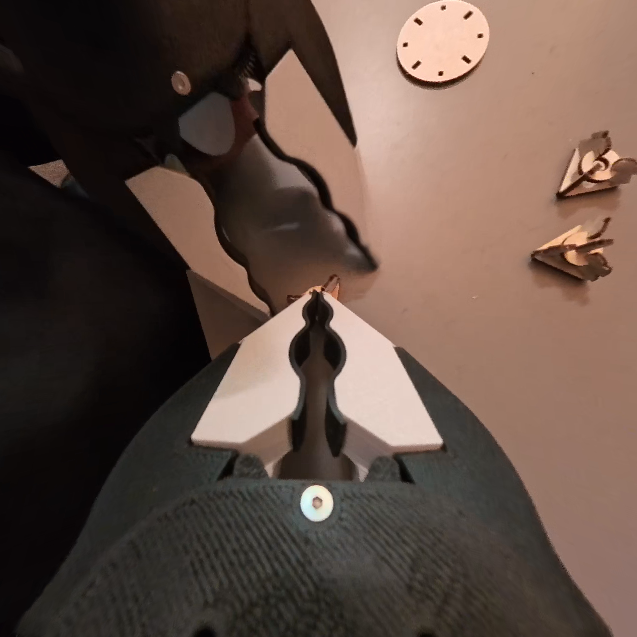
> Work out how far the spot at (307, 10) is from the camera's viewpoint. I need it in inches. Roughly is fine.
4 in, roughly.
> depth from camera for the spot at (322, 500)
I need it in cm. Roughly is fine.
Roughly 5 cm.
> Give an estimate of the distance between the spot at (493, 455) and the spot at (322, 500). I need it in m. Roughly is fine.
I get 0.04 m.
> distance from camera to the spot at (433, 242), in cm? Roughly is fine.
Around 16 cm.
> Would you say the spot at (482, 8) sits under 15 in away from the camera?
Yes
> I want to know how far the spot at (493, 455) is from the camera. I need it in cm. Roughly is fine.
Roughly 6 cm from the viewpoint.
